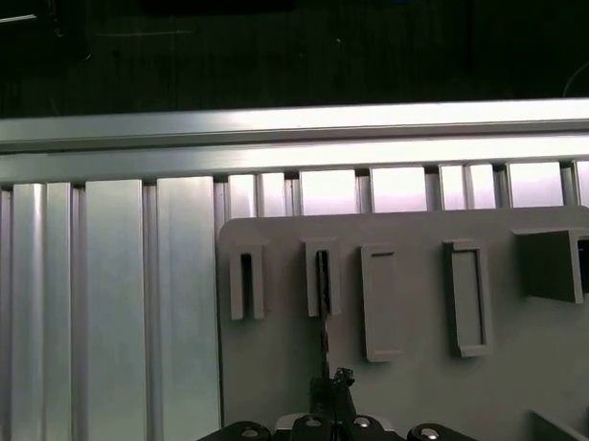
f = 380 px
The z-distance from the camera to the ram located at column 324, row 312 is 17.8 centimeters.
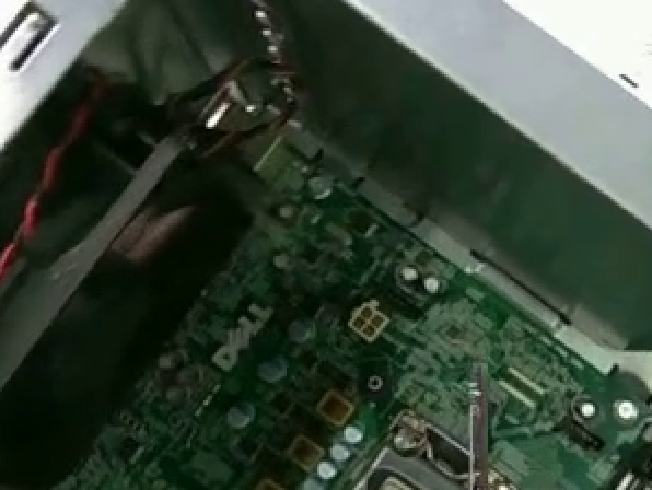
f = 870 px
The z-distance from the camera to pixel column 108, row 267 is 19.0 centimeters.
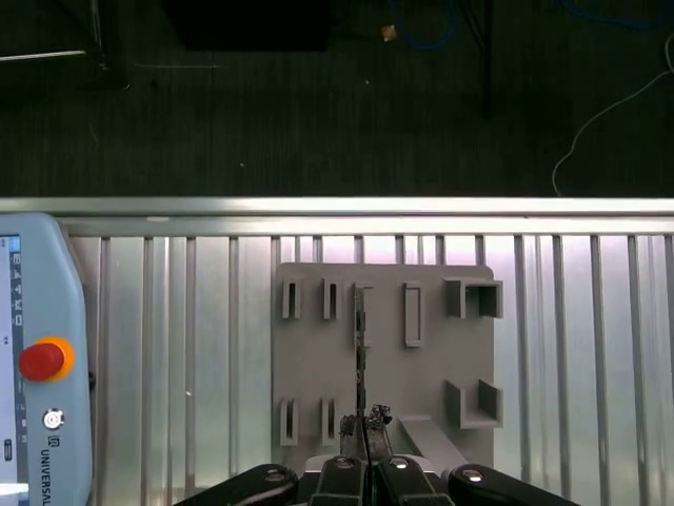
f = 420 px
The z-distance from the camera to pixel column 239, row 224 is 39.6 centimeters.
